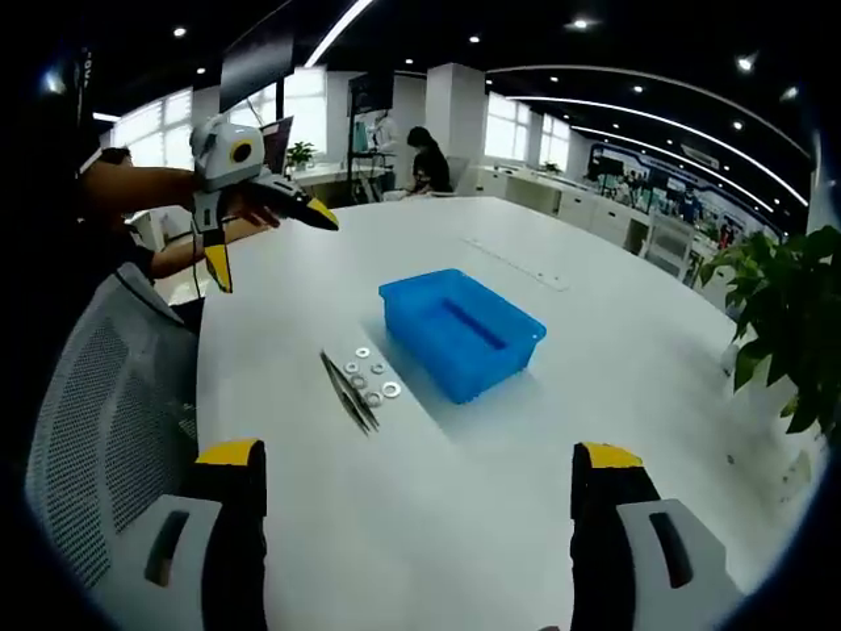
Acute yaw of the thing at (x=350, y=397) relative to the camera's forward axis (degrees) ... 40
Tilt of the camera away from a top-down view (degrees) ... 55
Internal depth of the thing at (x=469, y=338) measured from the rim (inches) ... 2.0
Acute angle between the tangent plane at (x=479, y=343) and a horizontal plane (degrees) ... 1
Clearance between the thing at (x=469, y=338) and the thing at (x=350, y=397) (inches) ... 2.6
